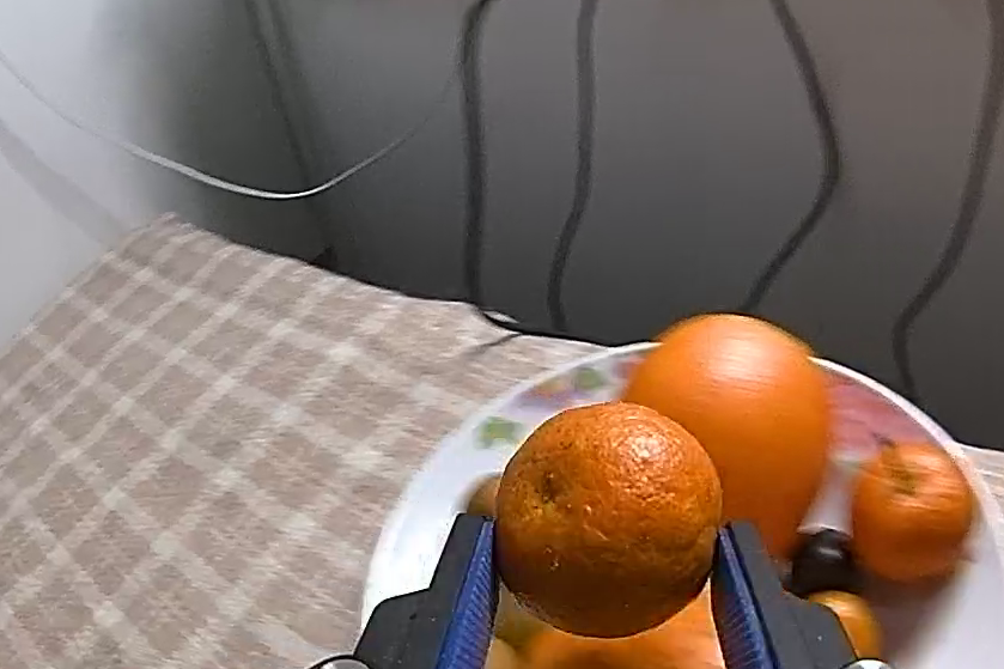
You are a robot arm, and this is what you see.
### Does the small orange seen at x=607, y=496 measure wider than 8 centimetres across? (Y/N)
N.

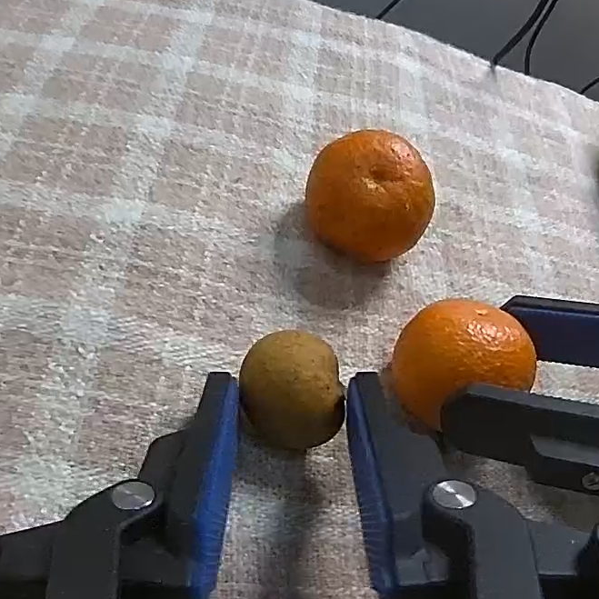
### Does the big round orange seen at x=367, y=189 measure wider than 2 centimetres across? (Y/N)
Y.

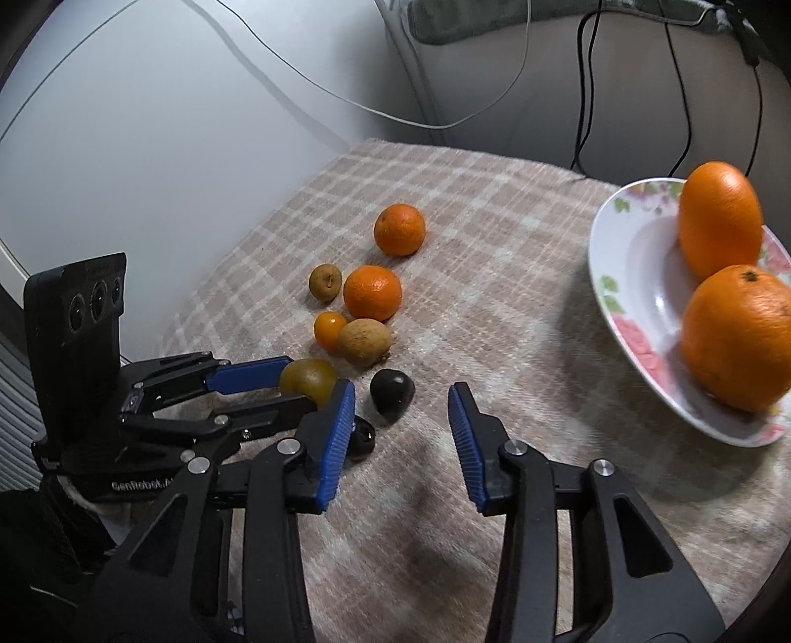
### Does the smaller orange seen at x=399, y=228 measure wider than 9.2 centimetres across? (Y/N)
N.

